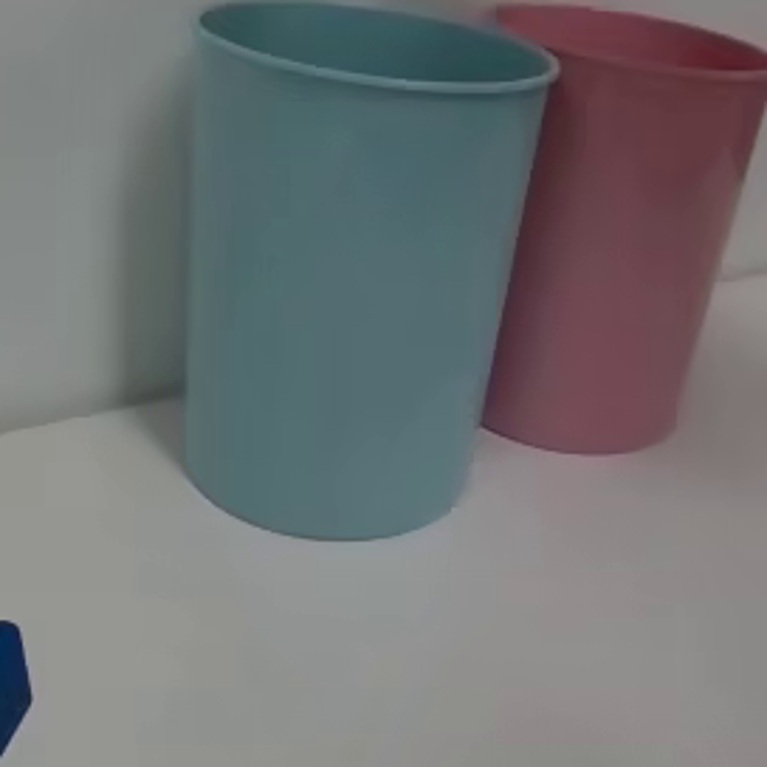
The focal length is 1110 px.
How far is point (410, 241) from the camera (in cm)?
44.4
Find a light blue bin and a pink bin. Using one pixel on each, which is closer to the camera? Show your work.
Light blue bin: at (353, 224), depth ≈ 43.6 cm
Pink bin: at (641, 162), depth ≈ 52.7 cm
Depths: 43.6 < 52.7
Closer to the camera: light blue bin
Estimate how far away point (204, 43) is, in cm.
44.2
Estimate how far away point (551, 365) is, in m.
0.579
